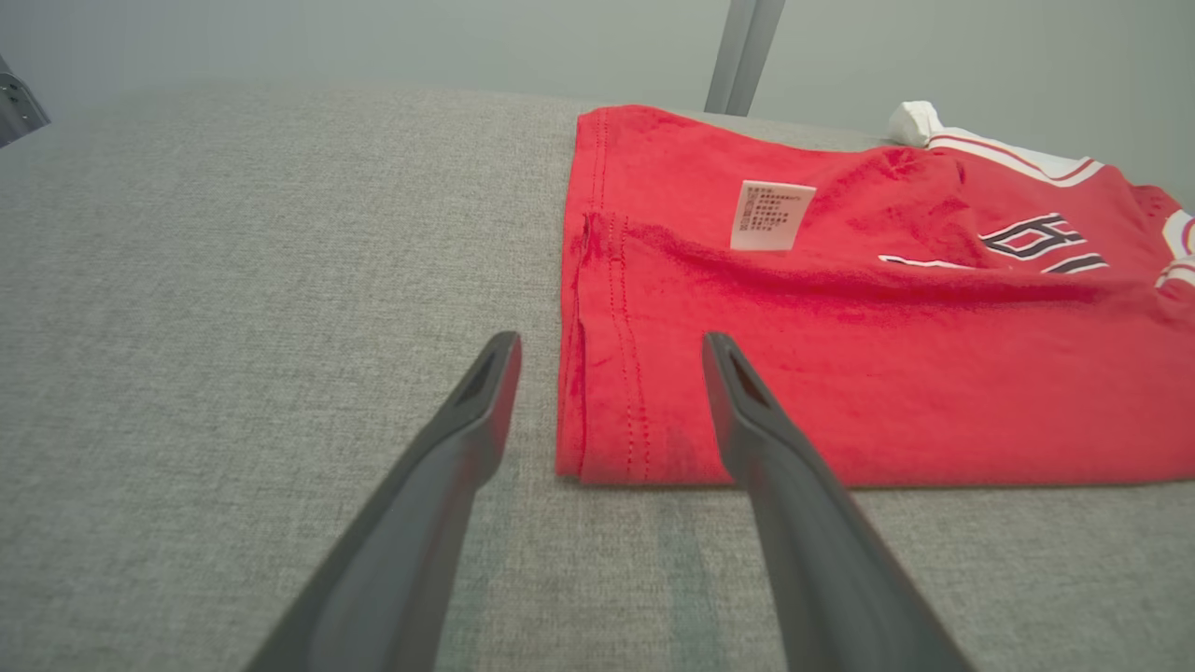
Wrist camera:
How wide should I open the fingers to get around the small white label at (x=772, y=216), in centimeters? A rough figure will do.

Looks like 3 cm.

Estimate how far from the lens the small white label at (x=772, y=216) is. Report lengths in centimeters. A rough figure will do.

Somewhere near 18 cm.

